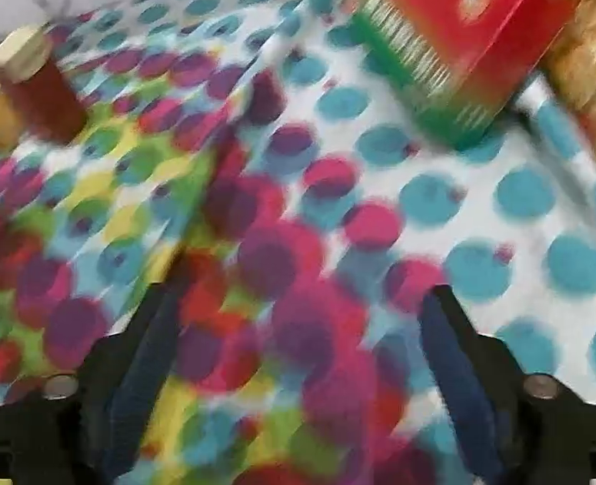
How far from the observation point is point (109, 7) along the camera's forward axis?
312 millimetres

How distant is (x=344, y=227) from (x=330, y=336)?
0.140 ft

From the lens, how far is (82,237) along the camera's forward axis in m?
0.195

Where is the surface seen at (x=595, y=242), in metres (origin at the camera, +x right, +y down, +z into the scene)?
(0.104, 0.003, 0.143)

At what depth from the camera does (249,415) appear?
143 millimetres

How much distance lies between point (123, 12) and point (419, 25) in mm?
236

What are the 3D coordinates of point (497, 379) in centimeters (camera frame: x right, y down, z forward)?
(3.6, 2.6, 7.9)

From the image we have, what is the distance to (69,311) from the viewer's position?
0.175m

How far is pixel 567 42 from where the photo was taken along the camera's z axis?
15.0 centimetres

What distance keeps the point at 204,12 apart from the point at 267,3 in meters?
0.044

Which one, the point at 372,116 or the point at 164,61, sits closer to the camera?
the point at 372,116

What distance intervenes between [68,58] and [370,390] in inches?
11.43

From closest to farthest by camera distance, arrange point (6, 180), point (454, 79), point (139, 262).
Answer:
1. point (454, 79)
2. point (139, 262)
3. point (6, 180)

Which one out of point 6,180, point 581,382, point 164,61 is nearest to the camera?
point 581,382

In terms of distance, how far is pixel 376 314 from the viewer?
154 millimetres

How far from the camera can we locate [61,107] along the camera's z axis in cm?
21.8

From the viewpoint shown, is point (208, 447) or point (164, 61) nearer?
point (208, 447)

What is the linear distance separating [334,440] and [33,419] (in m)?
0.091

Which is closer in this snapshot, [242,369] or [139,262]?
[242,369]

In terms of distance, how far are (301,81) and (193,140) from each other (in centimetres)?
6.1

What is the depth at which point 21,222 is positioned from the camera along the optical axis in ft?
0.680

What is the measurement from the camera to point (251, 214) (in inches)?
7.33

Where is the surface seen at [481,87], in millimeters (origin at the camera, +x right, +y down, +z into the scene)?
(67, -55, 157)
